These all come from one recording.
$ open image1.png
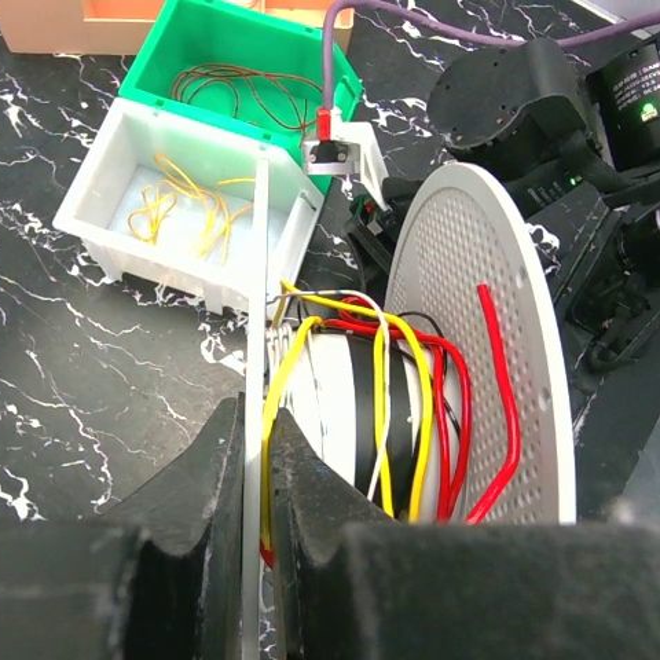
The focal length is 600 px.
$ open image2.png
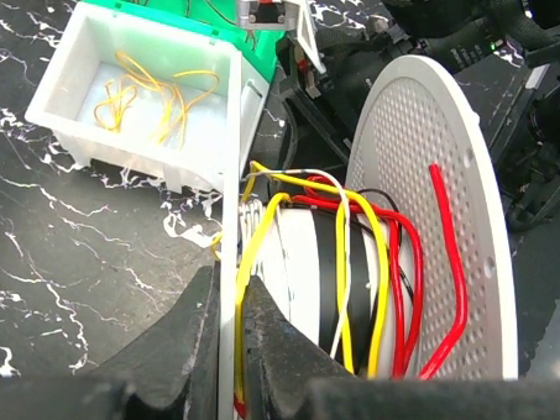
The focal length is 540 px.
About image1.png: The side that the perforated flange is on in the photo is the right.
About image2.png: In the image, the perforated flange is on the right.
